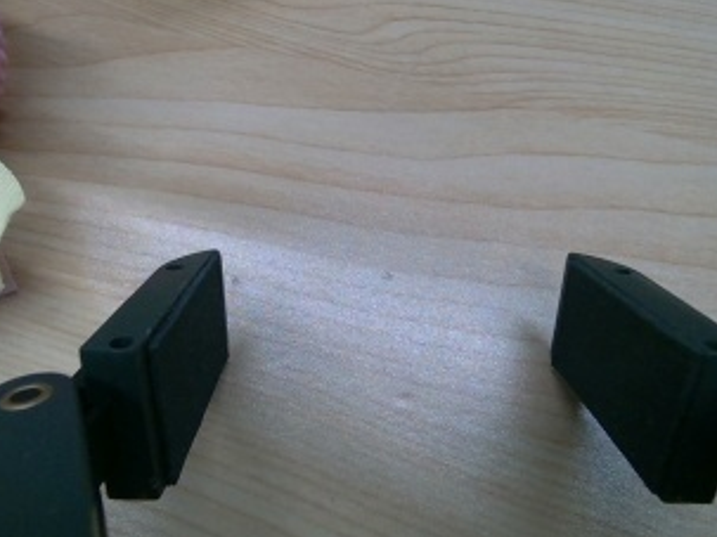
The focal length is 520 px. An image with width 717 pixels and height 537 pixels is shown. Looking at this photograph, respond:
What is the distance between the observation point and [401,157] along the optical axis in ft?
0.42

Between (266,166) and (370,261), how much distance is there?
0.120ft

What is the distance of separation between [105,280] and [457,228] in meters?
0.08

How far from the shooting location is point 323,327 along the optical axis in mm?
106

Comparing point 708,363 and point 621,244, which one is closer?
point 708,363

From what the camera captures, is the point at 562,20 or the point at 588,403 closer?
the point at 588,403

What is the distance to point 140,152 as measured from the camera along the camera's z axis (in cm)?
12.8

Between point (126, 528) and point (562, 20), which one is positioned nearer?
point (126, 528)

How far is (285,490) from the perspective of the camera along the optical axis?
9.1 cm

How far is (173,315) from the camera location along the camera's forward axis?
0.07 meters

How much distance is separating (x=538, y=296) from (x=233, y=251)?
67mm

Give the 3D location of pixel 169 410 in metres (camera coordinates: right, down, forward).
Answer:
(-0.023, 0.017, 0.062)

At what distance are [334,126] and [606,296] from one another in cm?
8.1

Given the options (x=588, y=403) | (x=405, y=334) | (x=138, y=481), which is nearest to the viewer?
(x=138, y=481)

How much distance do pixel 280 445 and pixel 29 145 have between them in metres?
0.10

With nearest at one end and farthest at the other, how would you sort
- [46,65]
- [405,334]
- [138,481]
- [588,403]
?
[138,481] < [588,403] < [405,334] < [46,65]

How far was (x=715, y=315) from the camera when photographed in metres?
0.11

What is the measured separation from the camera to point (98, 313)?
0.351ft

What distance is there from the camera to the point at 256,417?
0.10m

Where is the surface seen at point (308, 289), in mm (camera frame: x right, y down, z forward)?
(-11, 5, 110)

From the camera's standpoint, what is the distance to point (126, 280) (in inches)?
4.36

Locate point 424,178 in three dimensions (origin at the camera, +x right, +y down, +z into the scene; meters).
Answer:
(0.016, -0.022, 0.125)

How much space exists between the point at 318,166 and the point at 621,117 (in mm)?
81
